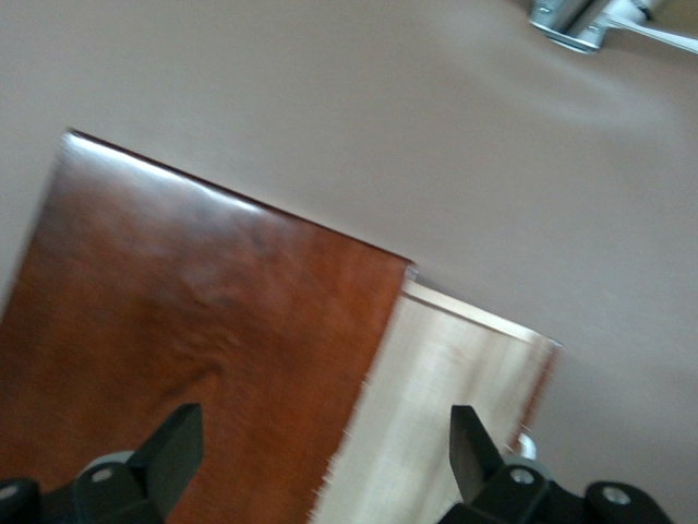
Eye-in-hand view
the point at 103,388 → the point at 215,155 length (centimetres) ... 30.3
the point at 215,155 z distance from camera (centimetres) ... 50.3
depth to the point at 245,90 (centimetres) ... 50.1
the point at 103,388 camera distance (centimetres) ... 29.2
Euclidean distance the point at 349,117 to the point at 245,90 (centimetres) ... 12.8
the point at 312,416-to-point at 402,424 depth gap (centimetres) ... 8.7
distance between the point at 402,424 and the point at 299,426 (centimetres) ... 12.2
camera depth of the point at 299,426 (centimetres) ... 28.6
